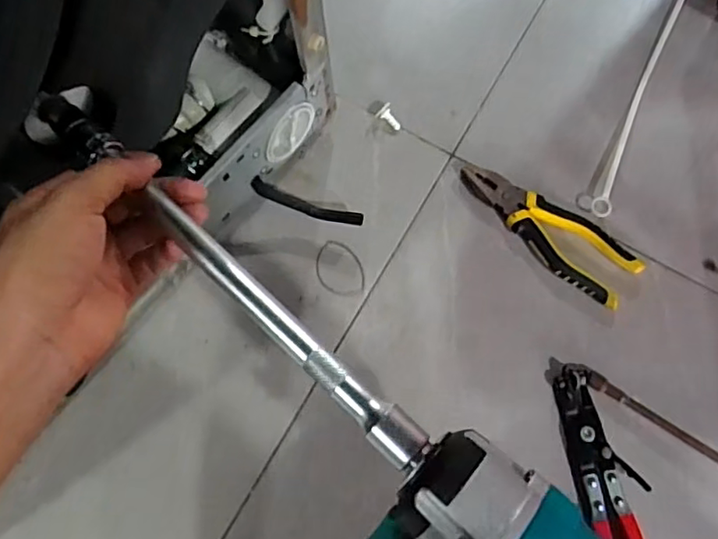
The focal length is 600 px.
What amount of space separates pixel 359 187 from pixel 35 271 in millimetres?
355

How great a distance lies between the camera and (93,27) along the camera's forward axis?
316mm

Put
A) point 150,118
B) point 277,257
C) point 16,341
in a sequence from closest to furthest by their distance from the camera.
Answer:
point 16,341
point 150,118
point 277,257

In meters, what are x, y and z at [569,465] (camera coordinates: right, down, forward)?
(0.182, 0.168, 0.509)

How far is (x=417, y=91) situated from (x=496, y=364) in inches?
11.18

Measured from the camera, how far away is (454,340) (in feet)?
1.795

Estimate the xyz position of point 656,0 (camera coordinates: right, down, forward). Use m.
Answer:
(0.307, -0.278, 0.592)

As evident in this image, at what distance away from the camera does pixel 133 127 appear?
0.388 m

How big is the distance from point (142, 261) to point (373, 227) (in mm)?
262

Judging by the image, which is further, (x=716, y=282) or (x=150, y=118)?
(x=716, y=282)

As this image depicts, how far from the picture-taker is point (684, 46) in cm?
58.3

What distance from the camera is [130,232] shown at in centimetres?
35.2

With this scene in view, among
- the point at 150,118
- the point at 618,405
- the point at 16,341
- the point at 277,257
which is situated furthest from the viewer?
the point at 277,257

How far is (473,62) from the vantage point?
0.608 meters

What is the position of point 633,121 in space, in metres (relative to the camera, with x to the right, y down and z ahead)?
(0.273, -0.147, 0.574)

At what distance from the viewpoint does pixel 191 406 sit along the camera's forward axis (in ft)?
1.787

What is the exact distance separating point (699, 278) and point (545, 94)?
0.760ft

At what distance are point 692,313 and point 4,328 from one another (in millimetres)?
533

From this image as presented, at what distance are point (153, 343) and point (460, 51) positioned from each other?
0.414 meters

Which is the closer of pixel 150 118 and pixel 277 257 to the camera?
pixel 150 118

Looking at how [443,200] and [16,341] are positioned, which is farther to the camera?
[443,200]

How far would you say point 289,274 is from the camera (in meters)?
0.574

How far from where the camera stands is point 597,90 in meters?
0.581
